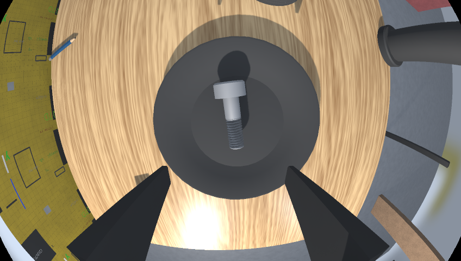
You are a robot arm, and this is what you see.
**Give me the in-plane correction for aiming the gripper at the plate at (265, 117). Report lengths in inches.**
2.0 inches to the right / 0.8 inches up

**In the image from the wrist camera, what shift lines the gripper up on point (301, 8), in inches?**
4.4 inches to the right / 7.6 inches up

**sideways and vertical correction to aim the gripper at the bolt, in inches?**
0.2 inches to the right / 1.5 inches up

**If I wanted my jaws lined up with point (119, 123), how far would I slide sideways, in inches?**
7.1 inches to the left

